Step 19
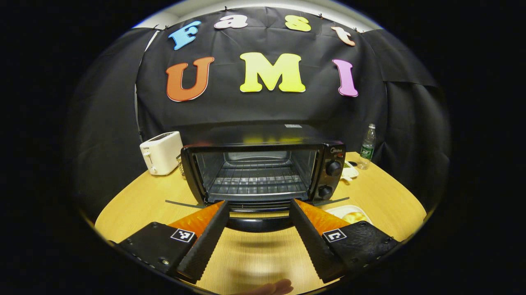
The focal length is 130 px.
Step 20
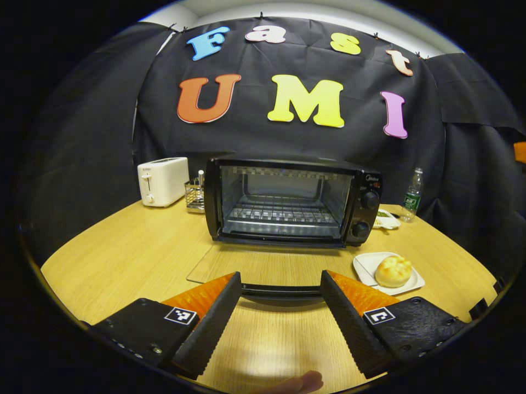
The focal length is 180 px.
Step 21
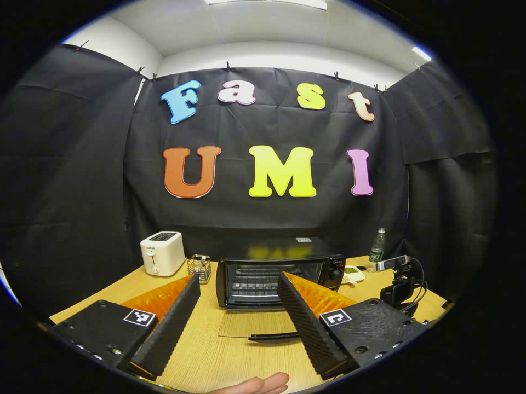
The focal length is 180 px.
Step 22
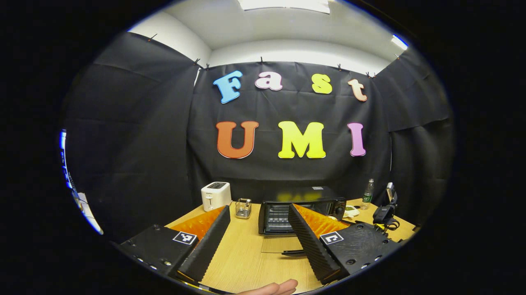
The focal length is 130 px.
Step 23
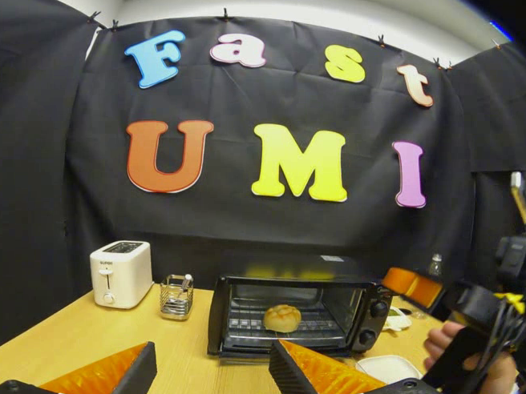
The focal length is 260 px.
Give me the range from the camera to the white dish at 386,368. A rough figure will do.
0.34m
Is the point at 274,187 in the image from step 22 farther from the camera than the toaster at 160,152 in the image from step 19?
yep
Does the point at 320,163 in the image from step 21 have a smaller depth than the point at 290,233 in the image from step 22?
nope
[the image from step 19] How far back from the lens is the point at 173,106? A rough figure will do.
0.55m
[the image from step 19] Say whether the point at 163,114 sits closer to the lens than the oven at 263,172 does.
nope
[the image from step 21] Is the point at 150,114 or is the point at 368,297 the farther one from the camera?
the point at 150,114
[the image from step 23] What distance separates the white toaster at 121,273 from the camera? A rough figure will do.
0.48m
